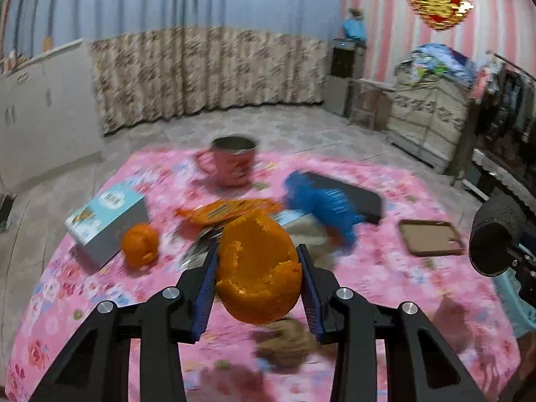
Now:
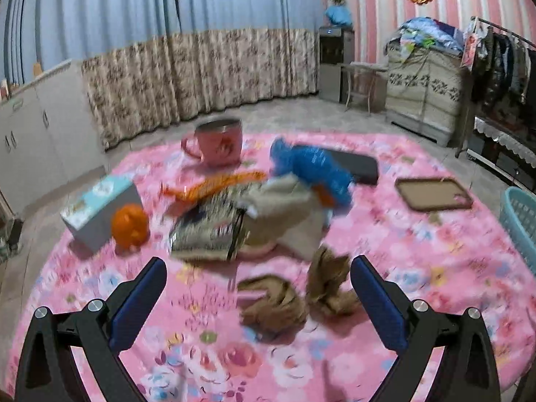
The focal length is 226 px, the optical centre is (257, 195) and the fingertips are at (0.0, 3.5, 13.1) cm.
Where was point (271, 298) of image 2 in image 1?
[283, 334]
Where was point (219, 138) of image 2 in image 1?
[236, 161]
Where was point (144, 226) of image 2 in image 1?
[155, 247]
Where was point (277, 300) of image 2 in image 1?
[289, 337]
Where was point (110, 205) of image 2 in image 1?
[119, 219]
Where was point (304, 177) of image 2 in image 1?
[321, 220]
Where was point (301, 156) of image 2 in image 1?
[322, 199]
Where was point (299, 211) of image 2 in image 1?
[314, 253]
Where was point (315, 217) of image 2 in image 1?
[327, 260]
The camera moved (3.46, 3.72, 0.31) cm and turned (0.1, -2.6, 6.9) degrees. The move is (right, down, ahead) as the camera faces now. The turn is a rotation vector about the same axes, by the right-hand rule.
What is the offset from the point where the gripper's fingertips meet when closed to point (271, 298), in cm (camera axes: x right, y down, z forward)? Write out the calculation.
Same point in image 1: (283, 334)
Lens distortion: too large to triangulate
Depth by eye ≈ 14.6 cm
Right of the camera ≈ 1.0 cm
Down from the camera ≈ 7.1 cm
From the fingertips = (right, down, depth) - fingertips = (1.0, 7.1, 14.6) - (0.0, 3.5, 13.1) = (1.0, 3.6, 1.5) cm
Between the fingers? no
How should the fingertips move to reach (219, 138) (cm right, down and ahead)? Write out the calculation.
Same point in image 1: (236, 161)
Lens distortion: small
Without the rotation = (236, 161) rotated by (-0.1, 2.6, -6.9) degrees = (242, 164)
Parallax in y = 164 - 138 = 26 px
Pixels from centre = 164 - 195 = -31 px
Depth = (focal length × move down - pixels from centre × move ahead) / parallax = (226 × 3.72 - (-31) × 0.31) / 26 = (840.72 - (-9.61)) / 26 = 850.33 / 26 = 32.7 cm
Right of the camera ≈ -5.6 cm
Down from the camera ≈ -8.5 cm
From the fingertips = (right, down, depth) - fingertips = (-5.6, -8.5, 32.7) - (0.0, 3.5, 13.1) = (-5.6, -12.0, 19.6) cm
Between the fingers? no
